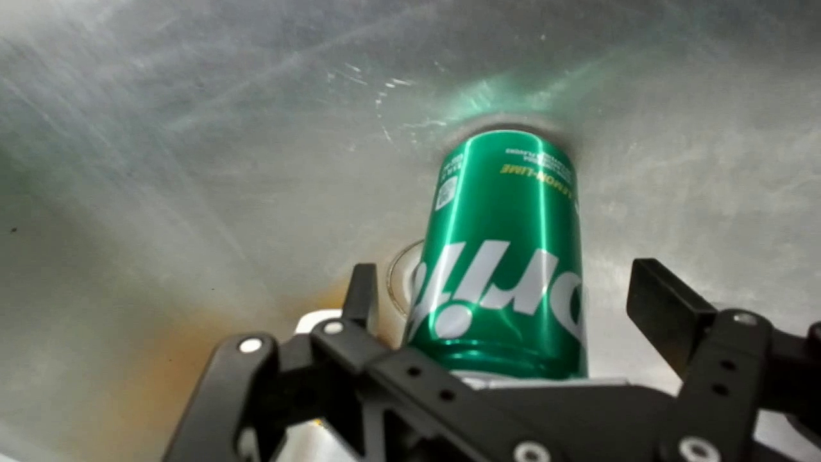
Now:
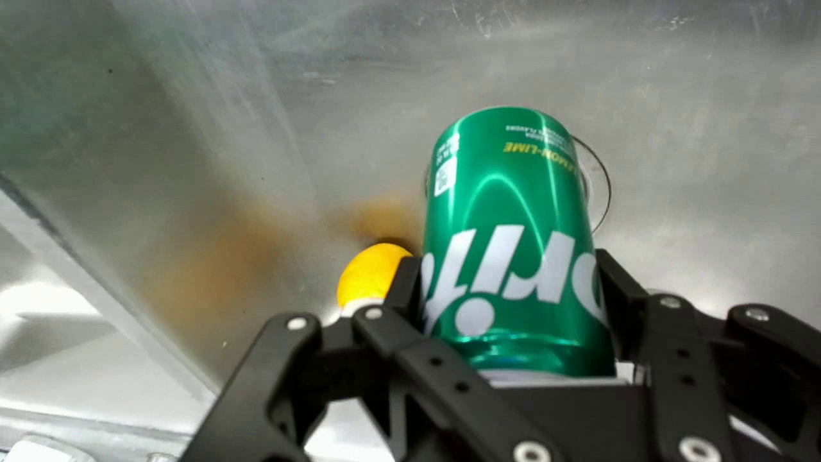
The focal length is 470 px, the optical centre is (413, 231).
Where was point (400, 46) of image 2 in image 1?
[332, 169]
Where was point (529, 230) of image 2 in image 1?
moved
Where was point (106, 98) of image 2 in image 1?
[11, 261]
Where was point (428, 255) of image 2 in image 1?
moved
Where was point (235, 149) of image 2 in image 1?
[177, 266]
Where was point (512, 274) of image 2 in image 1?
moved
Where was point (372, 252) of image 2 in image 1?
hidden
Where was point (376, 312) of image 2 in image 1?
on the gripper
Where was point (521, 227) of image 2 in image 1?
moved
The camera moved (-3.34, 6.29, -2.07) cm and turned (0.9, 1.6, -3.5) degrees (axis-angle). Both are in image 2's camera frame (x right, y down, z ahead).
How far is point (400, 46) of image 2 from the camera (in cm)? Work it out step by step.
Match in image 1: (332, 169)
Lens distortion: small
Corrected for the turn = (332, 169) rotated by (-0.9, -1.6, 3.5) degrees = (322, 171)
Disparity in y = 171 - 46 = 125 px
Pixels from centre = 171 - 231 = -60 px
Depth = (focal length × move down - pixels from centre × move ahead) / disparity = (470 × 6.29 - (-60) × (-2.07)) / 125 = (2956.3 - 124.2) / 125 = 2832.1 / 125 = 22.7 cm
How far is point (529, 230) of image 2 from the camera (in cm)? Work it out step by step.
Match in image 1: it moved, so can't triangulate
Estimated depth ≈ 12.5 cm
